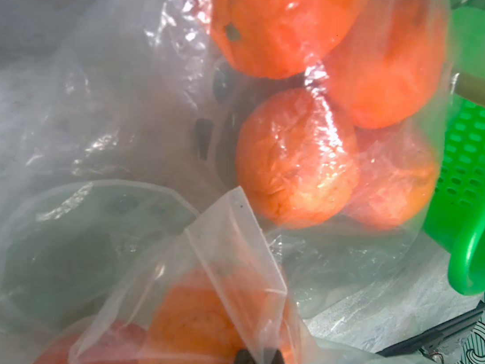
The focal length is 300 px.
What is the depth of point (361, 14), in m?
0.114
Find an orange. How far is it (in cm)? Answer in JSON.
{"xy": [297, 166], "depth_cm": 13.4}
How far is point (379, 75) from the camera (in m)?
0.127
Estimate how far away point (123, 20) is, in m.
0.128
